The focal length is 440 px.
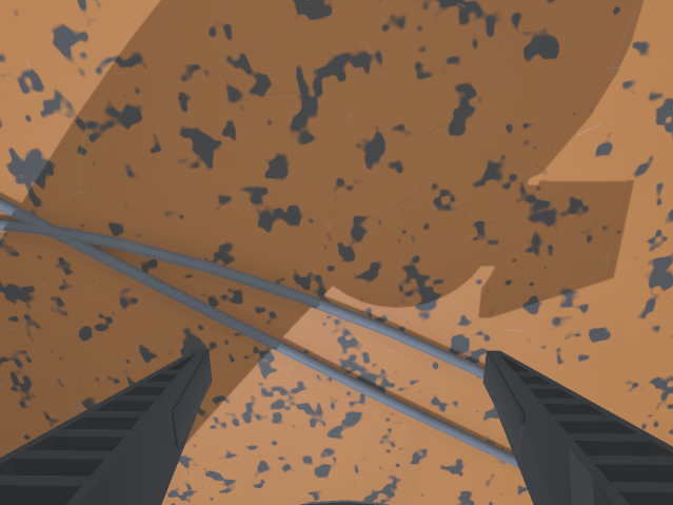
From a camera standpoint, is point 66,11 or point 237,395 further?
point 237,395

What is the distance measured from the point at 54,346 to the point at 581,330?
19.4 centimetres

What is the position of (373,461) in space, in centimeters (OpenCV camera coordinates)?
(1.5, 8.5, 18.1)

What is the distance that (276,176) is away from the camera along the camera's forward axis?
143mm

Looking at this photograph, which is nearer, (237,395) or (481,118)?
(481,118)

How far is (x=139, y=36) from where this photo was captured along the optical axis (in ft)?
0.43

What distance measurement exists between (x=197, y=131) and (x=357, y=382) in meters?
0.10

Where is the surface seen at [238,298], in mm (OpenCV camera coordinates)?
(-35, 17, 158)

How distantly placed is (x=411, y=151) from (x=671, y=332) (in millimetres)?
115

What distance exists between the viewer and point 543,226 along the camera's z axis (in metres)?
0.15

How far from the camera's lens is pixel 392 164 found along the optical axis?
0.463 ft

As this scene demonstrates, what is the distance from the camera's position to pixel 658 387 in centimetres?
16.6

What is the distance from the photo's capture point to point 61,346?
0.549 feet

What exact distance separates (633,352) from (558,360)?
26mm

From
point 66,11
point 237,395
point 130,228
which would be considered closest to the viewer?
point 66,11

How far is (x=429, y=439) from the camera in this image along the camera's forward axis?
0.18 meters

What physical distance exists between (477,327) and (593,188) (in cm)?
6.0

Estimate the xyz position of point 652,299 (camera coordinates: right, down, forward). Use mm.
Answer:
(110, 16, 154)

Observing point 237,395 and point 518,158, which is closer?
point 518,158

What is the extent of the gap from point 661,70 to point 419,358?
0.12 metres

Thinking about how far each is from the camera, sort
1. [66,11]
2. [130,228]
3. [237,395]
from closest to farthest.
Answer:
[66,11] < [130,228] < [237,395]

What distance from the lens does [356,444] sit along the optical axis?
179 mm

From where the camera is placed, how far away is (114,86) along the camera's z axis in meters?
0.14
